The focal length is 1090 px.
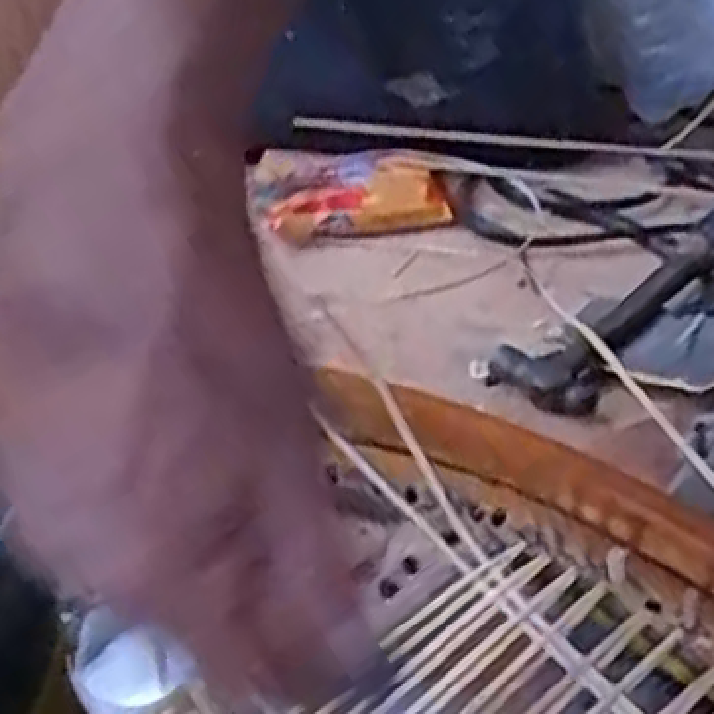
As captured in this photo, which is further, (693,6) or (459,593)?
(693,6)

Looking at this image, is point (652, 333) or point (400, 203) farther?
point (400, 203)

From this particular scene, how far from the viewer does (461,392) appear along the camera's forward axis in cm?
53.0

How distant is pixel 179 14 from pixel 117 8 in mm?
14

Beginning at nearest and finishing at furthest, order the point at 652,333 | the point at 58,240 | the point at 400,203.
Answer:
1. the point at 58,240
2. the point at 652,333
3. the point at 400,203

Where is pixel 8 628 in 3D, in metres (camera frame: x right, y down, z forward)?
(-0.141, 0.110, 0.431)

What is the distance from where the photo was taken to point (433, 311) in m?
0.58

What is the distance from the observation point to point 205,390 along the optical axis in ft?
0.65

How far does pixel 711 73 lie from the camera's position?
0.71m

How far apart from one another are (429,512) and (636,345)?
0.22 m

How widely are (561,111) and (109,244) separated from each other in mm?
566

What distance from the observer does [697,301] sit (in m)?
0.57

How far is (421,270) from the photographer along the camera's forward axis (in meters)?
0.62

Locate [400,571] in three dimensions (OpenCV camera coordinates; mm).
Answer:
(14, 68, 341)

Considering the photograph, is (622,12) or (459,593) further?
(622,12)

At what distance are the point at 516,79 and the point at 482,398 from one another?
0.26m

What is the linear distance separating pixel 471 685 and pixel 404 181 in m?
0.40

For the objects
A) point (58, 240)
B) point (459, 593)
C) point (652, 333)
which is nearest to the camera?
point (58, 240)

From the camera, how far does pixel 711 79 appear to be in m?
0.71

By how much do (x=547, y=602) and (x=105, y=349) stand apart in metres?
0.19

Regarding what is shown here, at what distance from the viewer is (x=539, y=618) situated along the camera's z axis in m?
0.33

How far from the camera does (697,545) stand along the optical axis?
338mm

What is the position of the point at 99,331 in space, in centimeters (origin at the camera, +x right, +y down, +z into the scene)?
(-4.6, -0.4, 19.6)
